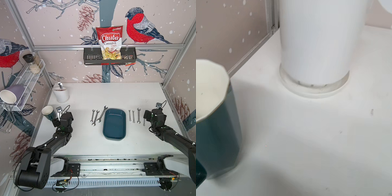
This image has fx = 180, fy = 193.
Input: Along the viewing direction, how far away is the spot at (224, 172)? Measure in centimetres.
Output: 20.5 centimetres
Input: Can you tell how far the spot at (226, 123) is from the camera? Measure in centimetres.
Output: 15.1 centimetres
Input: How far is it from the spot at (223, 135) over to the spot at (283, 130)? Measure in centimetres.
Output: 11.2 centimetres
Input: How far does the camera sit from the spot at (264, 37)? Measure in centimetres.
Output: 49.5 centimetres
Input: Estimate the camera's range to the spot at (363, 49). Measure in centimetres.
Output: 39.5 centimetres
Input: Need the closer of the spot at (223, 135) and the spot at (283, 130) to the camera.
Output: the spot at (223, 135)
